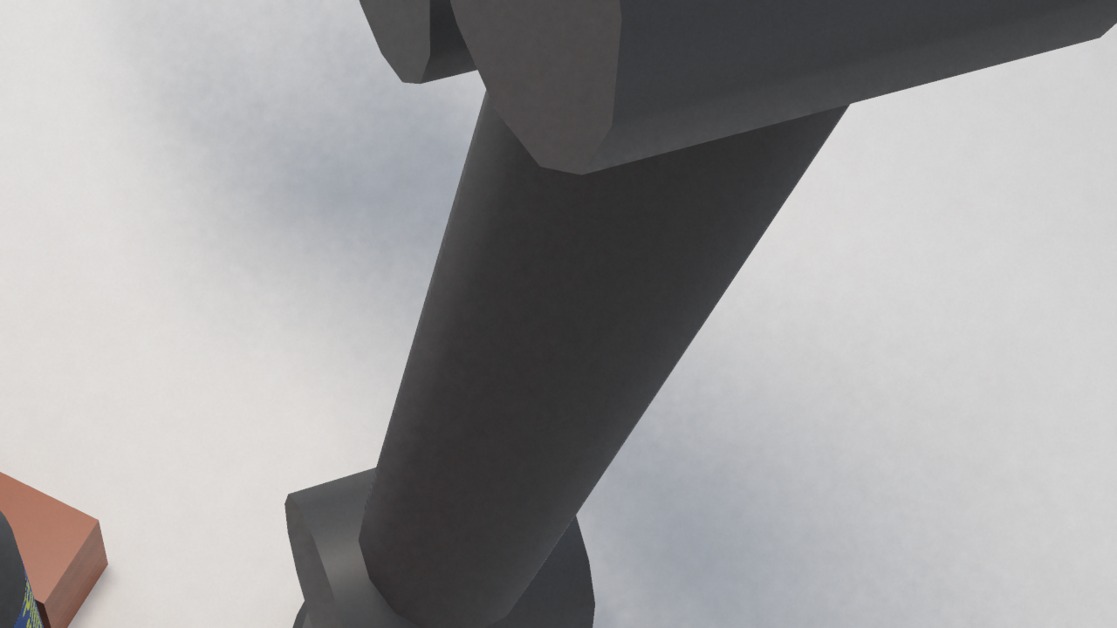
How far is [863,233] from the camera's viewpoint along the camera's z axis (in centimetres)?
88.3

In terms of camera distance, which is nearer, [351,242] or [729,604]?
[729,604]

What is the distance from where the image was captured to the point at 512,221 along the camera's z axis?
33.9cm

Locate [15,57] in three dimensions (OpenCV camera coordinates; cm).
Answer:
(-25.5, -12.1, 87.1)

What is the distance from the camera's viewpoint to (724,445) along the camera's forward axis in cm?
81.7

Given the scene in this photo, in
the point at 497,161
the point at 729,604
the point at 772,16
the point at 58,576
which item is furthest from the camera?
the point at 729,604

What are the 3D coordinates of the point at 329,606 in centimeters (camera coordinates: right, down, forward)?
(-7.5, 9.5, 60.4)

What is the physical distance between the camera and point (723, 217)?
312 millimetres

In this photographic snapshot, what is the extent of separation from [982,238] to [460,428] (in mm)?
515

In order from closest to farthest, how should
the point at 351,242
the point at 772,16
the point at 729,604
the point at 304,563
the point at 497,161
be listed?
the point at 772,16 < the point at 497,161 < the point at 304,563 < the point at 729,604 < the point at 351,242

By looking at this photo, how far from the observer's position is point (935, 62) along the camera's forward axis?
0.258 meters

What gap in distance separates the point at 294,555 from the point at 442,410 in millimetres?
236

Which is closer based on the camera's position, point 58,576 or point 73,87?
point 58,576

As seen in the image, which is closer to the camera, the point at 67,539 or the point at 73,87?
the point at 67,539

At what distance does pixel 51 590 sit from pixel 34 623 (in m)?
0.052

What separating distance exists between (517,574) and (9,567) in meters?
0.176

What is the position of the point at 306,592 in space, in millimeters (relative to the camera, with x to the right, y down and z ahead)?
(-88, 98, 649)

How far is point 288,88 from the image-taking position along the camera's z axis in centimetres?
88.2

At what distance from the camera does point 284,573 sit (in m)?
0.762

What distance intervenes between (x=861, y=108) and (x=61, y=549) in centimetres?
44.4

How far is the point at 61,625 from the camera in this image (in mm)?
730

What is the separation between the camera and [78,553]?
0.709 metres

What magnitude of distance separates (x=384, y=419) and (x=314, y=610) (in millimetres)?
170
